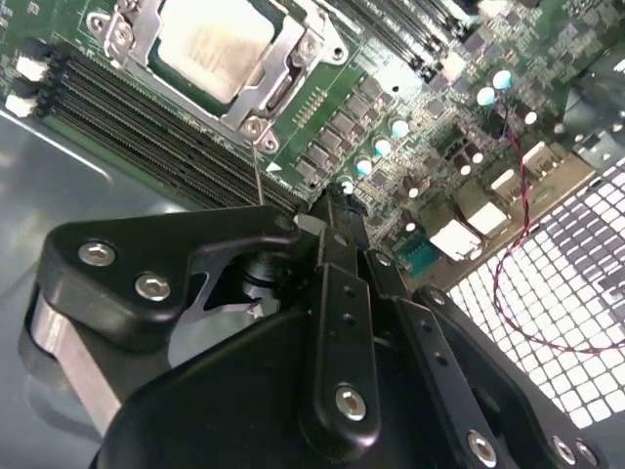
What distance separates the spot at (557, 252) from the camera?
0.165 meters
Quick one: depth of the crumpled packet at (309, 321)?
No crumpled packet in this image
